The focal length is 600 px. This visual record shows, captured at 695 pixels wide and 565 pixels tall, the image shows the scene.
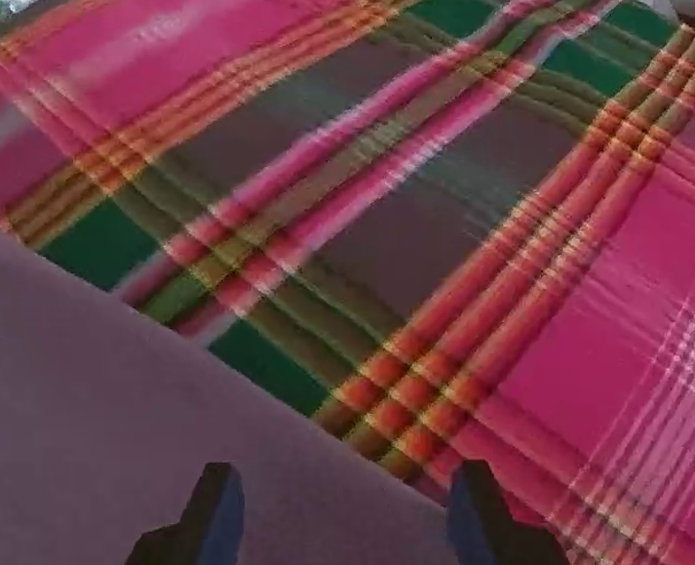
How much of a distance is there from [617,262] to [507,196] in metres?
0.04

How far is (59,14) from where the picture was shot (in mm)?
292

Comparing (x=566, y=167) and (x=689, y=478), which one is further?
(x=566, y=167)

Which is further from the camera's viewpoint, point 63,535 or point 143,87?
point 143,87

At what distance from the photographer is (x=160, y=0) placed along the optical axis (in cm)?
28.9

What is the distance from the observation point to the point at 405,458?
144mm

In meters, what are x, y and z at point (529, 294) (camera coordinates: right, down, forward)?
(0.054, 0.003, 0.171)

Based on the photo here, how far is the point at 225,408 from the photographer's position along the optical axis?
0.14 m

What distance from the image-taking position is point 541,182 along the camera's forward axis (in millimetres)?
198

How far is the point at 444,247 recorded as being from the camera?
0.18m

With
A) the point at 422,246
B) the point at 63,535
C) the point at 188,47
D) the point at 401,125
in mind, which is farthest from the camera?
the point at 188,47

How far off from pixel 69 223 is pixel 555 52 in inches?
8.52

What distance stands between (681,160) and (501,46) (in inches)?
3.75

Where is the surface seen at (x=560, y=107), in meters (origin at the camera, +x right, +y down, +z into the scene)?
(0.085, -0.071, 0.223)

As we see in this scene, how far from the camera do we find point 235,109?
8.87 inches

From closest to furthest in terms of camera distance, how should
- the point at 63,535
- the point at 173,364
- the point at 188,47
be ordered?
1. the point at 63,535
2. the point at 173,364
3. the point at 188,47

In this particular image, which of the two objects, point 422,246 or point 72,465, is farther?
point 422,246

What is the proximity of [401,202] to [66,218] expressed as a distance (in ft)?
0.38

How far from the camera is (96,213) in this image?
0.643 feet

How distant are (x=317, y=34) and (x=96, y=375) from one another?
18.4 centimetres

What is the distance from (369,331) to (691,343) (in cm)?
9.8

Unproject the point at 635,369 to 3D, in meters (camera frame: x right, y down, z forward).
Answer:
(0.082, 0.024, 0.155)

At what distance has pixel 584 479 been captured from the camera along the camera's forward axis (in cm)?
13.8
